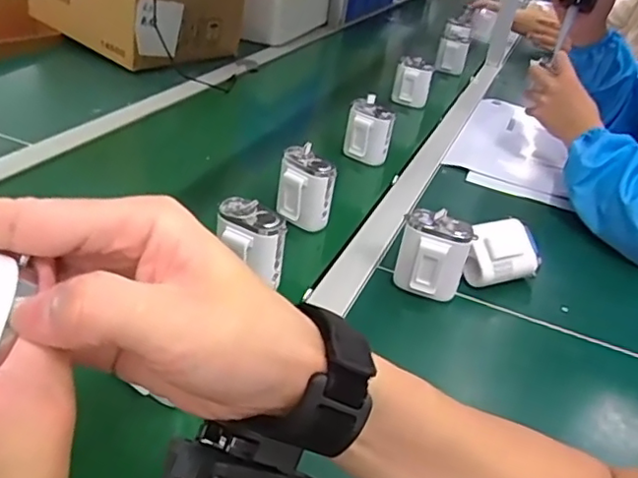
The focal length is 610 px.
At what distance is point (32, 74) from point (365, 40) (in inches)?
28.24

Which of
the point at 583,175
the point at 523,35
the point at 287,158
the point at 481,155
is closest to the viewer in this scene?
the point at 287,158

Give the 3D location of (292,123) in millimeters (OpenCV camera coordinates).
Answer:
(-60, -268, 1400)

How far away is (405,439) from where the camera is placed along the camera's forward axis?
0.875 feet

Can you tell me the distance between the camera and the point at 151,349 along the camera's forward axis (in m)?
0.190

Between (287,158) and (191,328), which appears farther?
(287,158)

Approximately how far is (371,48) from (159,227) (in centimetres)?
129.3

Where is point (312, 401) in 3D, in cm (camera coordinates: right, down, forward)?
(-0.2, 6.2, 23.0)

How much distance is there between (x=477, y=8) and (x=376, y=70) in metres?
0.431

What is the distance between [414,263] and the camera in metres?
0.615

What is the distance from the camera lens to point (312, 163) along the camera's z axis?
2.281 ft

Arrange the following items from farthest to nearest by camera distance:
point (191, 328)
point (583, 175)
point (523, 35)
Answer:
point (523, 35) > point (583, 175) > point (191, 328)

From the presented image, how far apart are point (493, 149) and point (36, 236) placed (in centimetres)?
93.0

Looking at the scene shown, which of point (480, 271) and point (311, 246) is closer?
point (480, 271)

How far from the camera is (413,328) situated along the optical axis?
0.642 m

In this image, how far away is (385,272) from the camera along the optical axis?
0.664 m

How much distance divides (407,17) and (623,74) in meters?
1.096

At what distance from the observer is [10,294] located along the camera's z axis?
198 mm

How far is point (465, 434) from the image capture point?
0.290 metres

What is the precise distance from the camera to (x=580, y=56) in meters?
1.027

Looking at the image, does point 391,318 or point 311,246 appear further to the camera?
point 311,246

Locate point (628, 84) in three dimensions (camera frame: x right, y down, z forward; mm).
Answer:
(527, -264, 1031)

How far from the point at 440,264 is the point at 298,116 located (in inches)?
34.26
